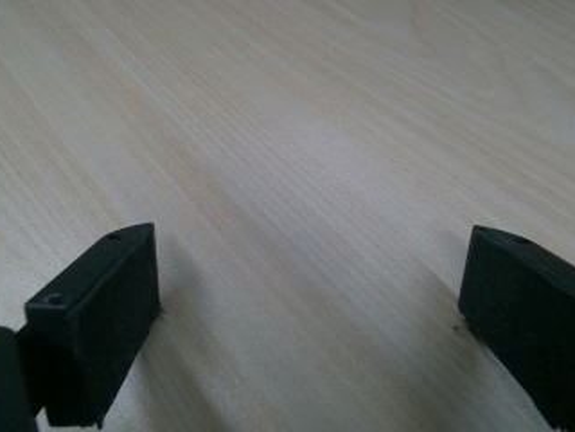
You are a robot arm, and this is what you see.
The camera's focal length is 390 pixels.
Which is farther away in this picture, point <238, 364> or point <114, 249>?
=> point <238, 364>
How far is point <83, 22> from where the picture was taken, in cm?
=> 15.7
Which one's further back, point <245, 121> or point <513, 270>?
=> point <245, 121>
